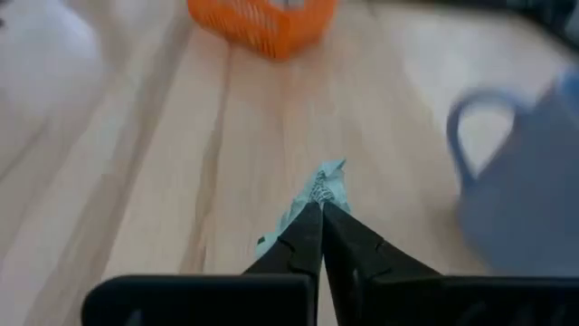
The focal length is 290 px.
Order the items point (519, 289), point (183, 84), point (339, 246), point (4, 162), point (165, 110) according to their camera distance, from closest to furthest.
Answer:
point (519, 289), point (339, 246), point (4, 162), point (165, 110), point (183, 84)

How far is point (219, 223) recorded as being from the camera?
0.552 feet

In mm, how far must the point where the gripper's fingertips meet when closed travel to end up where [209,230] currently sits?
81

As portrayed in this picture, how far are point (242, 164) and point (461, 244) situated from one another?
151 millimetres

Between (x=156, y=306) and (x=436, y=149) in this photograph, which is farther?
(x=436, y=149)

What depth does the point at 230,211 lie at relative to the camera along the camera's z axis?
174 mm

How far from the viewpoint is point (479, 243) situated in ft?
0.564

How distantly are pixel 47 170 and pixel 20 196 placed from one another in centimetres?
1.9

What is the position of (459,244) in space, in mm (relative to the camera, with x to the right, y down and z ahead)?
(106, 50, 184)

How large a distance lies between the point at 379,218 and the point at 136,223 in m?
0.144

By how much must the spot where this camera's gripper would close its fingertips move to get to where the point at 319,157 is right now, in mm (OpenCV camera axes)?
(10, -24, 107)

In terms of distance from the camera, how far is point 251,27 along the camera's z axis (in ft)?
0.917

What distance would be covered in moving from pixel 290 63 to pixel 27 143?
22.1cm

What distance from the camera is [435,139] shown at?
0.826 ft

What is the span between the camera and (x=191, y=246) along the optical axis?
156 mm

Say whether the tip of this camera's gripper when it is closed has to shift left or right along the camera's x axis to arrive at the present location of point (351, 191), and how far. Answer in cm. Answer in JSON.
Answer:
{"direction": "right", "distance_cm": 3.0}

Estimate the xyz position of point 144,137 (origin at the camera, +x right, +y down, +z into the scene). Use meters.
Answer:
(-0.102, -0.020, 0.203)

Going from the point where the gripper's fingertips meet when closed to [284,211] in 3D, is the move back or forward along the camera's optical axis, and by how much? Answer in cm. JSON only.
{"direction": "forward", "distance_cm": 7.1}

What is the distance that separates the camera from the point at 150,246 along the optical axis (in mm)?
153

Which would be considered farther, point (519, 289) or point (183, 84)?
point (183, 84)

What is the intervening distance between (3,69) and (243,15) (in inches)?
7.76

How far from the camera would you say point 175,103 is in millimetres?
231

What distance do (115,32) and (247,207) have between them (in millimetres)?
242

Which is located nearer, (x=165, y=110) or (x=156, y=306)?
(x=156, y=306)

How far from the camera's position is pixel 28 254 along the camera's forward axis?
0.465 ft

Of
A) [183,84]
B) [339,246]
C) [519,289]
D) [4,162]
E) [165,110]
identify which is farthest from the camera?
[183,84]

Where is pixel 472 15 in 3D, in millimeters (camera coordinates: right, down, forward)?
(306, -251, 489)
